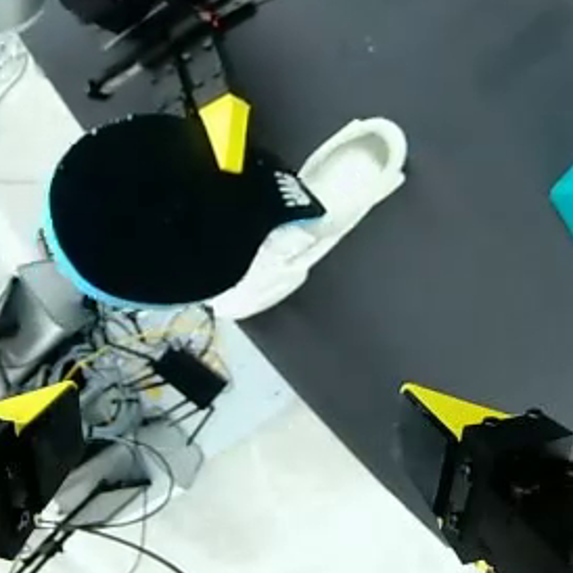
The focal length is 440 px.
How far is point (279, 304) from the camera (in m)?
0.54
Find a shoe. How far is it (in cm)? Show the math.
Pixel: (339, 172)
Edge pixels: (216, 312), (398, 126)
Apparent span = sqrt((398 - 216)**2 + (312 - 126)**2) = 260 px
True span ~ 27.7 cm
Depth = focal length * true span / apparent span = 440 * 27.7 / 260 = 46.9 cm
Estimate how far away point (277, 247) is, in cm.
43.6
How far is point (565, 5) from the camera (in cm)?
44.5
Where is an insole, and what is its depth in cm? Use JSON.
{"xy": [166, 212], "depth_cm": 17.8}
